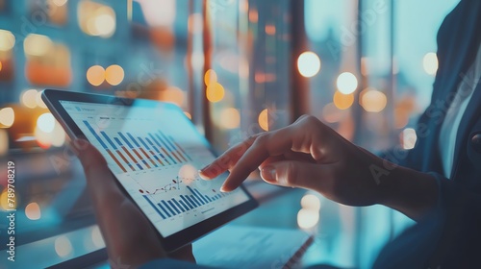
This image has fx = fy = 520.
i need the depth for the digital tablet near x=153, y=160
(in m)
0.511

